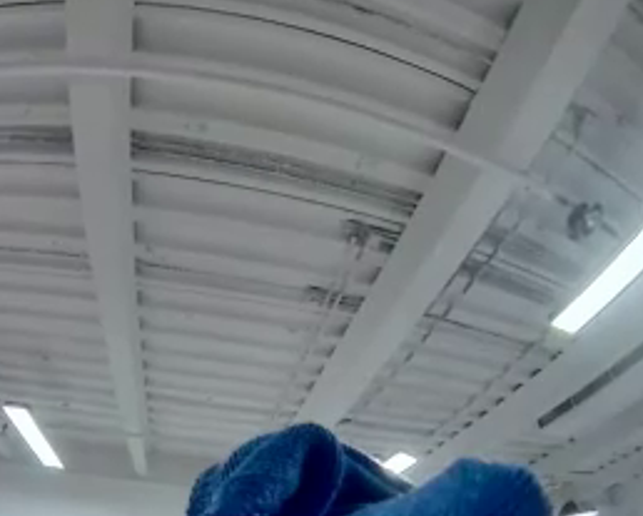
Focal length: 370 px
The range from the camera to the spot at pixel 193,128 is one hundred sixty-five centimetres.
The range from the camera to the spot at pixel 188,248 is two hundred two centimetres.
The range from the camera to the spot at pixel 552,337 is two hundred seventy-four centimetres.
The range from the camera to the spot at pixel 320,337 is two hundred fifty-six centimetres.
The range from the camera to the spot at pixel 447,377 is two hundred ninety-nine centimetres.
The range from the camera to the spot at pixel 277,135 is one hundred seventy-three centimetres.
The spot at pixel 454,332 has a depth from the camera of two hundred sixty-six centimetres.
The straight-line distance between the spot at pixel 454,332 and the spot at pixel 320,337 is ninety-seven centimetres.
